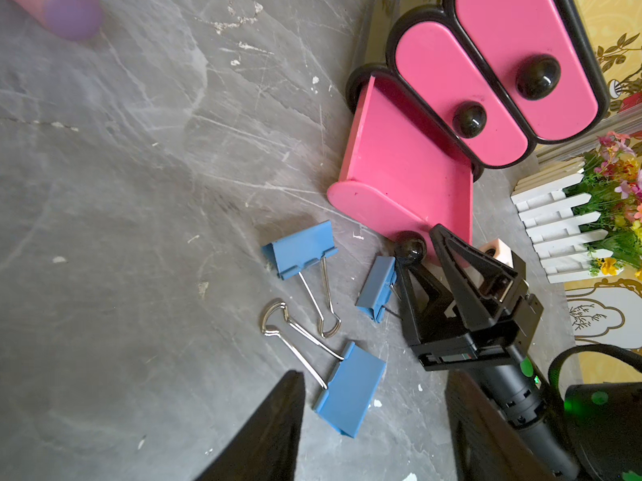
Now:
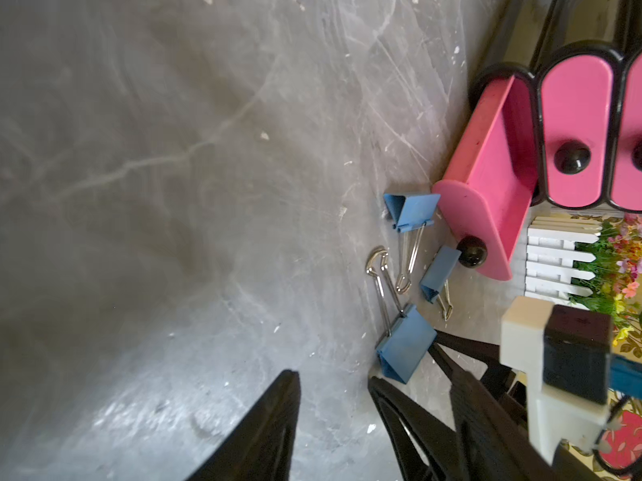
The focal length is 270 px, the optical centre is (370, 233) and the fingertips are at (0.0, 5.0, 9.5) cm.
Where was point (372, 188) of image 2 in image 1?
[239, 248]
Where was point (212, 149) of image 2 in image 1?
out of view
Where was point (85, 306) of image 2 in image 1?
out of view
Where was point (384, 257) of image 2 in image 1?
[284, 309]
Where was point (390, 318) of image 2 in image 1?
[320, 369]
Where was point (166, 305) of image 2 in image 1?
out of view
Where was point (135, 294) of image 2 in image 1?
out of view
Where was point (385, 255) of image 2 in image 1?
[284, 306]
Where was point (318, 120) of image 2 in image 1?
[133, 216]
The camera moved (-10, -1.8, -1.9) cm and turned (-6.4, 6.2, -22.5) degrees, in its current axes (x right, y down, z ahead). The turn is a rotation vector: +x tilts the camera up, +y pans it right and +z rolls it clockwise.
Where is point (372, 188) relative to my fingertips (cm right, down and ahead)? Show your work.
Match in image 1: (239, 248)
Lens distortion: small
With the camera's turn undone = (239, 248) rotated by (6.4, -6.2, 22.5) degrees = (210, 158)
Shift in x = 210 − 372 = -162 px
Pixels from centre = 210 − 370 = -160 px
Depth = (focal length × move right − pixels from centre × move ahead) ÷ shift = (270 × (-10) − (-160) × (-1.9)) ÷ (-162) = (-2700 − 304) ÷ (-162) = -3004 ÷ (-162) = 18.5 cm
Right of the camera ≈ 0.1 cm
Down from the camera ≈ -2.9 cm
From the fingertips = (right, down, depth) − fingertips = (0.1, -2.9, 18.5) − (0.0, 5.0, 9.5) = (0.1, -7.9, 9.0) cm
If I closed now, would that point be between the fingertips? no
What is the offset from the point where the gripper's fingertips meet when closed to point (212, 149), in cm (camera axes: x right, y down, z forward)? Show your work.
Match in image 1: out of view, so can't triangulate
Depth by eye ≈ 11.0 cm
Right of the camera ≈ -6.5 cm
Down from the camera ≈ -3.2 cm
From the fingertips = (right, down, depth) − fingertips = (-6.5, -3.2, 11.0) − (0.0, 5.0, 9.5) = (-6.5, -8.2, 1.5) cm
If I closed now, would that point be between the fingertips? no
